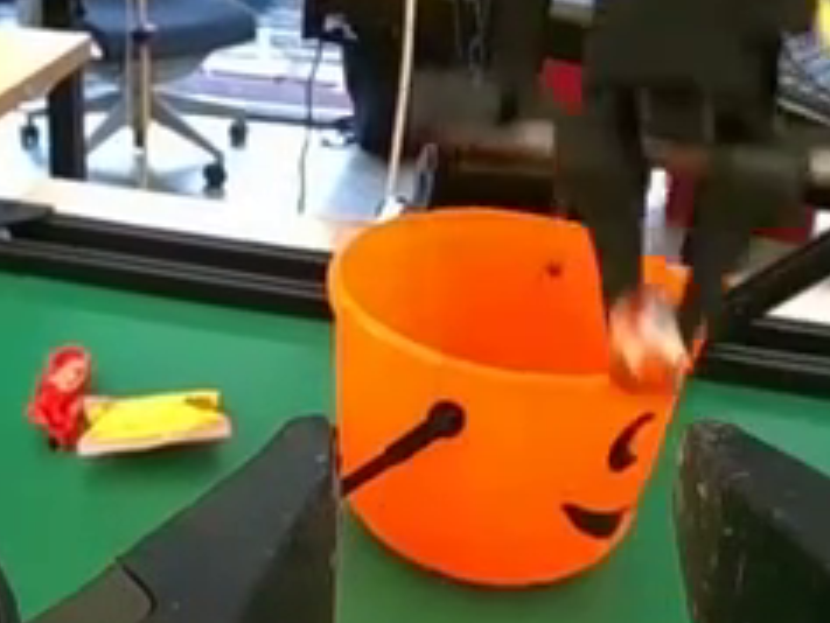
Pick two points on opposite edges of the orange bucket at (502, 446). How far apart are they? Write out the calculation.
Real span ≈ 19.8 cm
Opposite edges: (495, 212), (515, 586)
Apparent span = √((515 - 495)² + (586 - 212)²) = 375 px
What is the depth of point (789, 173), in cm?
35.7
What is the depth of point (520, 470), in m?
0.49
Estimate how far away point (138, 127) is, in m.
2.98
